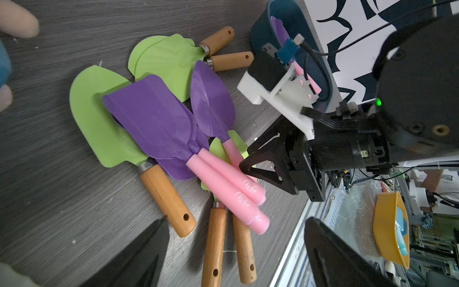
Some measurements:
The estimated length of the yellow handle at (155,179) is 7.7 centimetres.
